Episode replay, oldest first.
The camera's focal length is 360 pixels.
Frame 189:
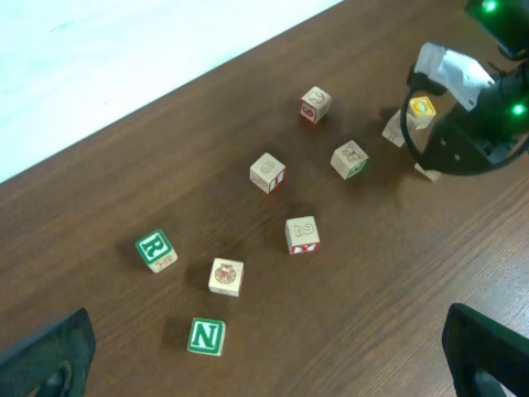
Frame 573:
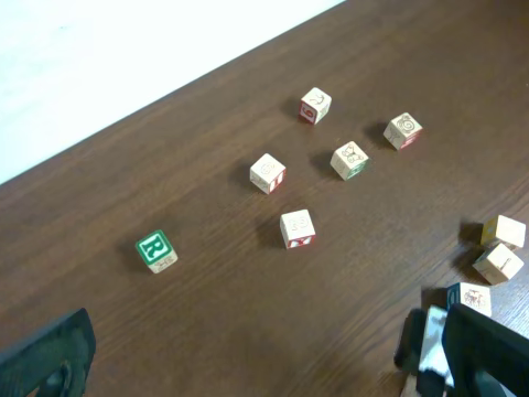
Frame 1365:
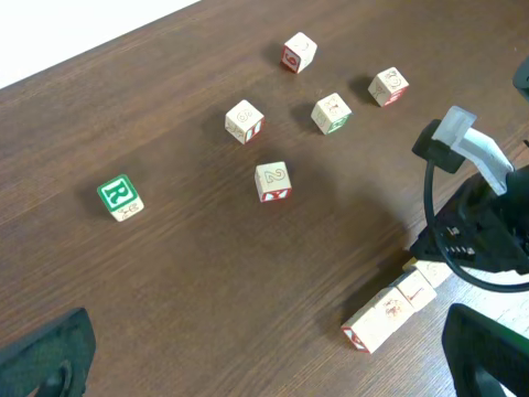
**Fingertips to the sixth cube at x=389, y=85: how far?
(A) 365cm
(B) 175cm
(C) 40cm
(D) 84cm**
C

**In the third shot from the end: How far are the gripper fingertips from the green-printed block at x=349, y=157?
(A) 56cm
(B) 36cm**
B

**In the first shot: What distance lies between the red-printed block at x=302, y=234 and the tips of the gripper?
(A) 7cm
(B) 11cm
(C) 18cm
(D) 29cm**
D

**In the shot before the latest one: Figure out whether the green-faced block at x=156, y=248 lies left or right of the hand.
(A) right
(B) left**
B

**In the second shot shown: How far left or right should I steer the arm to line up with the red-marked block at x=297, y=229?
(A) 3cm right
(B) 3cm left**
A

